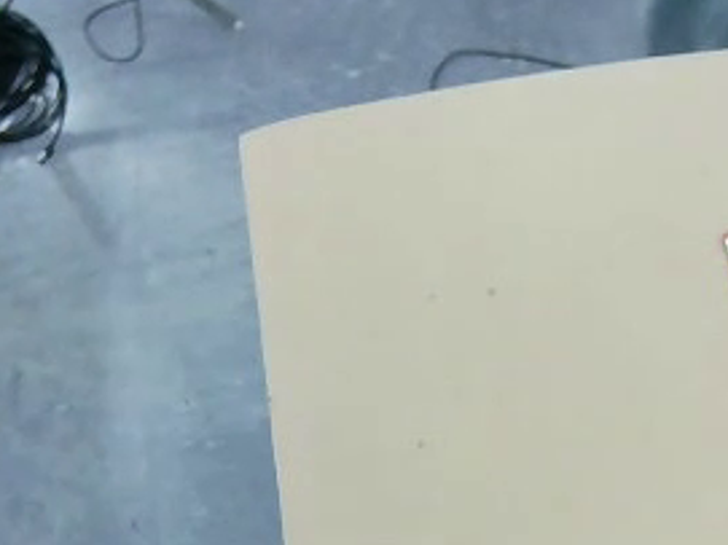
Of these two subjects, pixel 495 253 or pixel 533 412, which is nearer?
pixel 533 412

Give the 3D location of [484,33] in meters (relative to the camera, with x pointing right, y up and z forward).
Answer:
(0.229, 0.444, 1.768)

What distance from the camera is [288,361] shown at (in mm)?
526

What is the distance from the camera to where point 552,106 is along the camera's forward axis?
23.23 inches

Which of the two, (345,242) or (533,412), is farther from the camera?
(345,242)

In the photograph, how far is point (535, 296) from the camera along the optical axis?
1.738 ft

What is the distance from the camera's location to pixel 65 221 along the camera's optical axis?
1.684m

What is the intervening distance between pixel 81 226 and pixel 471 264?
1.259 meters

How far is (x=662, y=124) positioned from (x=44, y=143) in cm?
144.9

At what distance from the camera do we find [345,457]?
497 mm

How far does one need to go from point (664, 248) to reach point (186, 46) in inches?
57.78

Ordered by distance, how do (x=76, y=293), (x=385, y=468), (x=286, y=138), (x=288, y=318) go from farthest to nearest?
(x=76, y=293) → (x=286, y=138) → (x=288, y=318) → (x=385, y=468)

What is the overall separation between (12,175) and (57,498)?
26.02 inches

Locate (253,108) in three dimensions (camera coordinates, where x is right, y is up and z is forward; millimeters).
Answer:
(-194, 300, 1748)

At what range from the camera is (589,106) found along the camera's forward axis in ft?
1.928

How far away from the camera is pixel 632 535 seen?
1.511ft

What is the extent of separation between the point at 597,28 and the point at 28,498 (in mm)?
1295

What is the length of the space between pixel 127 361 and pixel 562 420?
1.144m

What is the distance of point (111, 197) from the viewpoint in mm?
1698

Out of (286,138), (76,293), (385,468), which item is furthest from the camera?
(76,293)

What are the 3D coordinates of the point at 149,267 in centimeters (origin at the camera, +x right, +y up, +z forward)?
(-35.9, 1.3, 161.2)

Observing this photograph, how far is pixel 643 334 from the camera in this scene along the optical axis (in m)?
0.512

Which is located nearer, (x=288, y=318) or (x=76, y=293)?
(x=288, y=318)
